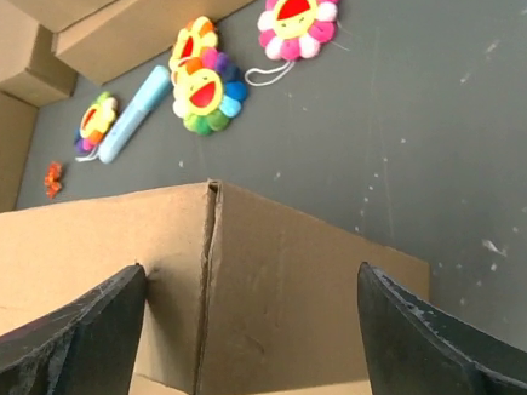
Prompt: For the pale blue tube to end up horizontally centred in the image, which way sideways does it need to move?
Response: right

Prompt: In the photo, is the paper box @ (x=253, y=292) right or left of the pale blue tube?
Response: right

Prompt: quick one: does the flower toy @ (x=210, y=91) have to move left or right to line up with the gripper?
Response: right

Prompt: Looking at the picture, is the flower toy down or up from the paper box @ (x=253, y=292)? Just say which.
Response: up

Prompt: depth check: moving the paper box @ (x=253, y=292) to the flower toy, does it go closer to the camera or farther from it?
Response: farther

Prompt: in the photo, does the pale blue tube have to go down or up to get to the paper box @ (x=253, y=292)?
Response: down

